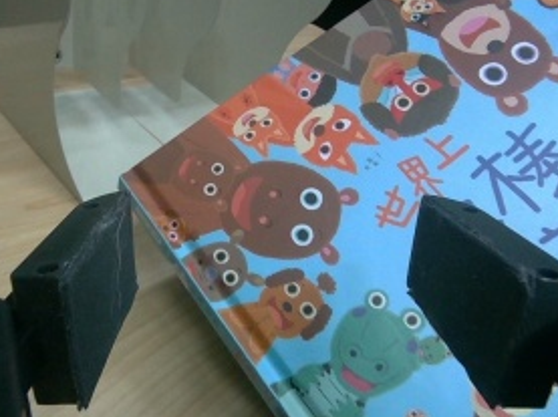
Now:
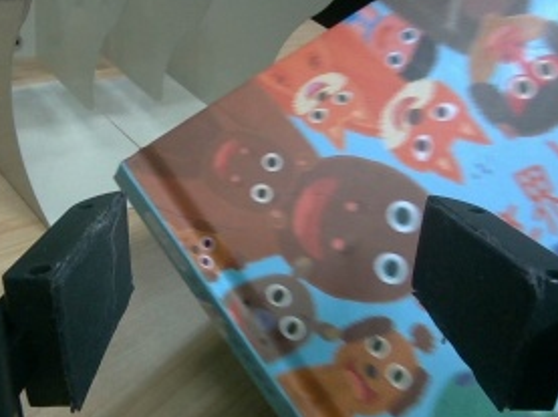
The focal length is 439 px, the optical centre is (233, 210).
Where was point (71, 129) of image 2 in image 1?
[103, 127]
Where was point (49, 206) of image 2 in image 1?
[83, 188]
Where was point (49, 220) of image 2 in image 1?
[83, 198]
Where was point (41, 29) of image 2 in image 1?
[77, 43]
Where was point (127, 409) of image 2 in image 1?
[144, 342]
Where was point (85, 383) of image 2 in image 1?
on the gripper
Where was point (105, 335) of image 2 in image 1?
on the gripper
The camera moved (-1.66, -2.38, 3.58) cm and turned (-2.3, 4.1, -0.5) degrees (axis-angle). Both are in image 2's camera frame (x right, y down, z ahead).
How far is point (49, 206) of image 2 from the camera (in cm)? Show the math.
In image 1: (83, 188)
Lens distortion: small
Corrected for the turn = (83, 188) rotated by (2.3, -4.1, 0.5) degrees = (47, 168)
Parallax in y = 168 − 206 = -38 px
Pixels from centre = 168 − 210 = -42 px
Depth = (focal length × move down − pixels from centre × move ahead) ÷ parallax = (439 × (-2.38) − (-42) × 3.58) ÷ (-38) = (-1044.82 − (-150.36)) ÷ (-38) = -894.46 ÷ (-38) = 23.5 cm
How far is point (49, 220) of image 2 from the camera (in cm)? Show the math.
In image 1: (83, 198)
Lens distortion: small
Corrected for the turn = (83, 198) rotated by (2.3, -4.1, 0.5) degrees = (47, 178)
Parallax in y = 178 − 220 = -42 px
Pixels from centre = 178 − 210 = -32 px
Depth = (focal length × move down − pixels from centre × move ahead) ÷ parallax = (439 × (-2.38) − (-32) × 3.58) ÷ (-42) = (-1044.82 − (-114.56)) ÷ (-42) = -930.26 ÷ (-42) = 22.1 cm
